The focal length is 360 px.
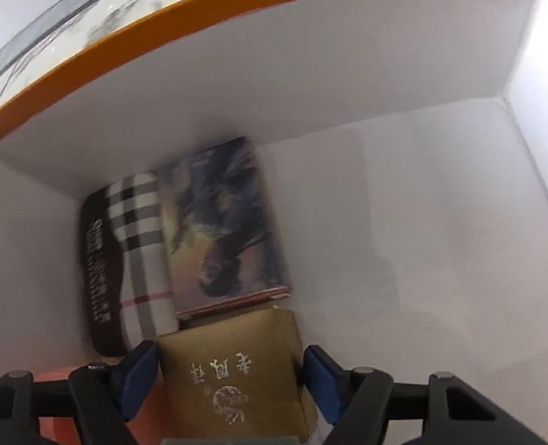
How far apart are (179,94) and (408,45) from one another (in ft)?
0.410

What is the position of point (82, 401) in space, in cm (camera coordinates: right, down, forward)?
(-4.1, 3.8, 6.4)

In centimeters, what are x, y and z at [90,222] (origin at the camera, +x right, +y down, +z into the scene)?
(-12.3, -0.3, 22.5)

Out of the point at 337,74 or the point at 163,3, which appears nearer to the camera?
the point at 337,74

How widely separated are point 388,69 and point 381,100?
0.085 feet

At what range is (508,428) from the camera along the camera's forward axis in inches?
2.23

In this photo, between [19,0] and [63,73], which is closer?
[63,73]

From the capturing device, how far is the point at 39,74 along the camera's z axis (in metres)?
0.345

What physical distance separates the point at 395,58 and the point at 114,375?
0.644 ft

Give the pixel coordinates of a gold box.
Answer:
[238, 376]

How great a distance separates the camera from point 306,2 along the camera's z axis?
0.467ft

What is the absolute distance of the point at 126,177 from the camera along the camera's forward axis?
230mm

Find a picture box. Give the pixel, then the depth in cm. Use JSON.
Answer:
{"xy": [224, 230], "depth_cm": 20.2}

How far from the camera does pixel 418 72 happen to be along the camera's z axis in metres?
0.190

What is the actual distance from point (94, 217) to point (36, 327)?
8.5 cm

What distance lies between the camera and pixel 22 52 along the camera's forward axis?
1123mm

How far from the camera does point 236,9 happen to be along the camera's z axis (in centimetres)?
14.1

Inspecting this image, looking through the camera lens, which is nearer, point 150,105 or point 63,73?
point 63,73

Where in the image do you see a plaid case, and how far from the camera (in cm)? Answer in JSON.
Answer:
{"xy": [136, 249], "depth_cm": 20.8}

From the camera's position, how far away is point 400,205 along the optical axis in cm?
20.9
